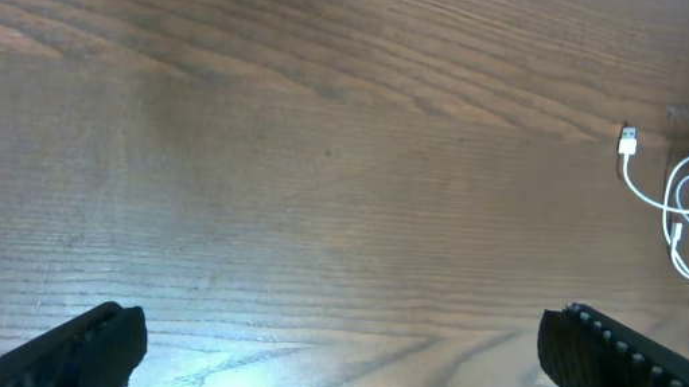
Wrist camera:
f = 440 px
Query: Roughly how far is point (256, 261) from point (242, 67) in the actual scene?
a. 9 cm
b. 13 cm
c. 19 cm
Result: b.
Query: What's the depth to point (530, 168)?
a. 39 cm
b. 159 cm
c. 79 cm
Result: a.
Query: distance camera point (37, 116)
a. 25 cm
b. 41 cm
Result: a.
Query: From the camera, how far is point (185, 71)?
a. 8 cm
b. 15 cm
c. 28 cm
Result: c.
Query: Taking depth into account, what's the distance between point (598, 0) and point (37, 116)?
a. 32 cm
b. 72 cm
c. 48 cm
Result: c.
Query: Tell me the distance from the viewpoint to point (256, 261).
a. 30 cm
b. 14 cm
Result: a.
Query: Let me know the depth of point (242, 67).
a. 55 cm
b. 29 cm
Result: b.
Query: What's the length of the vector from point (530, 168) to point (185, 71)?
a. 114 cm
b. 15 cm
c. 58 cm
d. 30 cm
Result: d.
